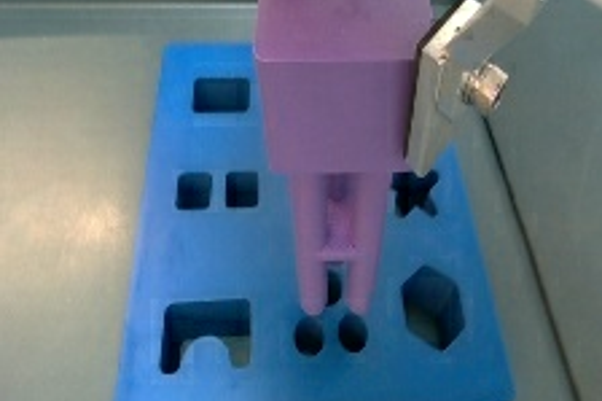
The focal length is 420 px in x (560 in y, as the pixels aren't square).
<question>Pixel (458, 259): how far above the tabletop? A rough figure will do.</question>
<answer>Approx. 0.05 metres.</answer>
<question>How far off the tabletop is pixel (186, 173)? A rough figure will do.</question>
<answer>Approx. 0.05 metres.</answer>
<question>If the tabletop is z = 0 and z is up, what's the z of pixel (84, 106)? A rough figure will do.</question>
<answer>Approx. 0.00 metres.</answer>
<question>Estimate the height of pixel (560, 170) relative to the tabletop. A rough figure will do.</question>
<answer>Approx. 0.04 metres.</answer>
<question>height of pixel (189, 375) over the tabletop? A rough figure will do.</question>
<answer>Approx. 0.05 metres.</answer>
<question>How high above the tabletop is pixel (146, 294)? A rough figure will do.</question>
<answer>Approx. 0.05 metres.</answer>
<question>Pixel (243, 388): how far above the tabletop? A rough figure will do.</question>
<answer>Approx. 0.05 metres.</answer>
